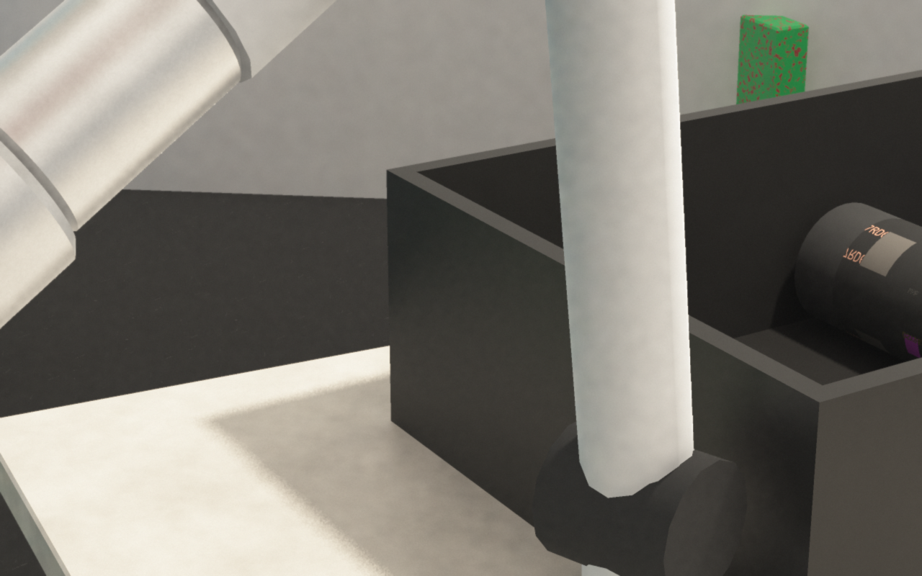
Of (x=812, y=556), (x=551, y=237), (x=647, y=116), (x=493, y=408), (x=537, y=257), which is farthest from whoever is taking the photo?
(x=551, y=237)

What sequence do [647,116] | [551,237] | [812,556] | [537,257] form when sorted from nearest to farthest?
[647,116] < [812,556] < [537,257] < [551,237]

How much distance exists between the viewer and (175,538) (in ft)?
3.673

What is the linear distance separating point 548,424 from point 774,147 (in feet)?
1.141

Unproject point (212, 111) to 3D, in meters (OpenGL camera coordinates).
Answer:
(-0.481, 0.342, -3.797)

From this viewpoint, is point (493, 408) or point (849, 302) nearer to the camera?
point (493, 408)

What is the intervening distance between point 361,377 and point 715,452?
415 millimetres

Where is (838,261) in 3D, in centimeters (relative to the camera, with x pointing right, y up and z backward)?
(25.8, 1.8, -134.2)

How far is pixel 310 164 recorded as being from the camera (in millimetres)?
3812

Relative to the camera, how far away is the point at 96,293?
3.356m

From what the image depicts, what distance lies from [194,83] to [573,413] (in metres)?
0.553

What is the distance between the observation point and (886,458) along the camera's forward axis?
920 millimetres

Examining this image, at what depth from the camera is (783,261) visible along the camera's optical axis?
1385 millimetres

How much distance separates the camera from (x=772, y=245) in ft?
4.509

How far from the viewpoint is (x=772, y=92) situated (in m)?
3.551

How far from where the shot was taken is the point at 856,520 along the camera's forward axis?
3.027ft

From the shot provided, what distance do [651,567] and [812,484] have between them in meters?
0.085

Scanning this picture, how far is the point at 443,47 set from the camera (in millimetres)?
3696

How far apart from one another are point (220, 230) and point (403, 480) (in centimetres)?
250.8

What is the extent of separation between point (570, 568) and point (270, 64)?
2758 mm

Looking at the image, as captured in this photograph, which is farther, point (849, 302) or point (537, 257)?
point (849, 302)

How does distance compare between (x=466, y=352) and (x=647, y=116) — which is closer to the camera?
(x=647, y=116)

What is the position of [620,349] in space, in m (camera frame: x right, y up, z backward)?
(0.070, -0.027, -0.856)
